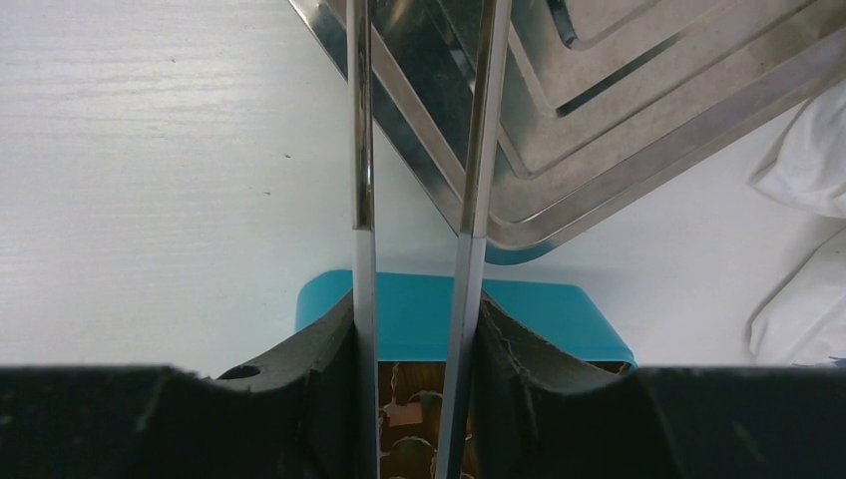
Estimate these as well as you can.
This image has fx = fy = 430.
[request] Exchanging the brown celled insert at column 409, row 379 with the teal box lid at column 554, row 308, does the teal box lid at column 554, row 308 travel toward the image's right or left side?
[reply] left
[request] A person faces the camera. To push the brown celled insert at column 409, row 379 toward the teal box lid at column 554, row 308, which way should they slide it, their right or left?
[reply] left
